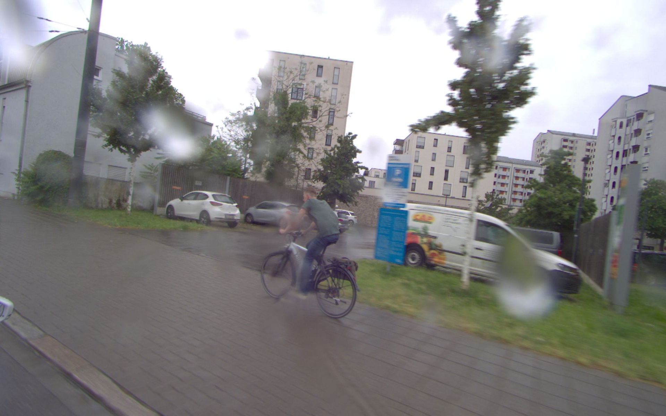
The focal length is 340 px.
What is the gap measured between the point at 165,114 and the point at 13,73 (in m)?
11.2

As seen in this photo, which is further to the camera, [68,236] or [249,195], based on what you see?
[249,195]

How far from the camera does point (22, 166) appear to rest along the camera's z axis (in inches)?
662

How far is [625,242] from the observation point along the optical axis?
7.50 meters

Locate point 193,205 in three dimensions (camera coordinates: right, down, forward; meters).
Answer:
(-6.26, -0.51, 15.23)

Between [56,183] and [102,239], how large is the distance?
8212 mm

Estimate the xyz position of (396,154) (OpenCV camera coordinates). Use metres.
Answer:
(14.23, -13.90, 78.81)

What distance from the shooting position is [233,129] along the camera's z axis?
26.1 meters

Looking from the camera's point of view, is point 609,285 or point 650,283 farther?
point 650,283

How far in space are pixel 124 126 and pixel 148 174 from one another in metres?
6.21

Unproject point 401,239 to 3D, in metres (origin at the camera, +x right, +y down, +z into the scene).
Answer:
(1.52, 0.50, 7.84)

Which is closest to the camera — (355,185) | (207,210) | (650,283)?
(207,210)

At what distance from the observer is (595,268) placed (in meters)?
11.2

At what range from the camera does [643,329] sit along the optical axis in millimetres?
6022

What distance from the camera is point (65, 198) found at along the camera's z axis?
48.4 ft

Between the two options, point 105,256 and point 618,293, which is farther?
point 618,293

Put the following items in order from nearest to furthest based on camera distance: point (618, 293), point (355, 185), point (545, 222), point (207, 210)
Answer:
point (618, 293) < point (207, 210) < point (545, 222) < point (355, 185)

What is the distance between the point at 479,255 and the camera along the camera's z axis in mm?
8648

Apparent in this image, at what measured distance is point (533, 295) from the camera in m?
7.60

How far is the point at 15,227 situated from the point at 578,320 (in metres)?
13.6

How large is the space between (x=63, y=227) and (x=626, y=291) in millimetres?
14769

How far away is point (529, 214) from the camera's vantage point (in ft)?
67.3

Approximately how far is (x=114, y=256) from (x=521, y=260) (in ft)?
29.8
